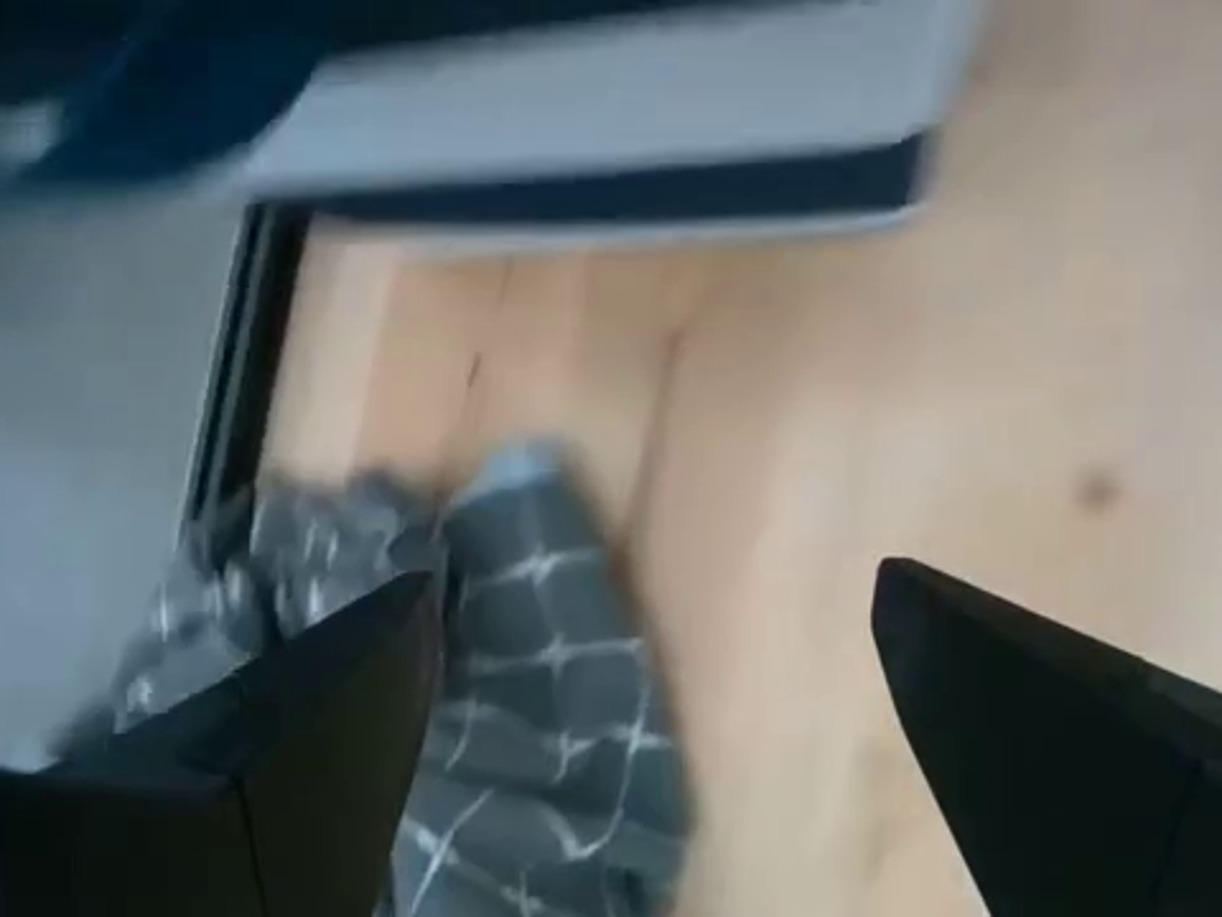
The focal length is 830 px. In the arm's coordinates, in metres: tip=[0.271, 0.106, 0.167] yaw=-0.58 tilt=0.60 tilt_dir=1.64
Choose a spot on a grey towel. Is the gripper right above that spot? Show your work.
Grey towel: pixel (512, 666)
Where the gripper would land: (818, 583)
Gap right in the image ≈ -0.110 m
Gap up in the image ≈ -0.031 m
Image right, in the arm's axes = (cos(yaw), sin(yaw)) = (cos(-0.58), sin(-0.58)) = (0.836, -0.548)
Image up, in the arm's axes = (-sin(yaw), cos(yaw)) = (0.548, 0.836)
Move = gap right × image right + gap up × image up = -0.110 × (0.836, -0.548) + (-0.031) × (0.548, 0.836) = (-0.109, 0.034) m
Goal = tip + move = (0.271, 0.106) + (-0.109, 0.034) = (0.162, 0.140) m
Length of the move = √((-0.109)² + 0.034²) = 0.114 m
Lined up (within 0.02 m)? 0.114 ≥ 0.02, so no
